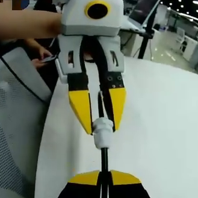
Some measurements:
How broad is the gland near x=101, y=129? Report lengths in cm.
2.0 cm
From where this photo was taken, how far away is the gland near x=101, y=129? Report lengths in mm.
125 mm
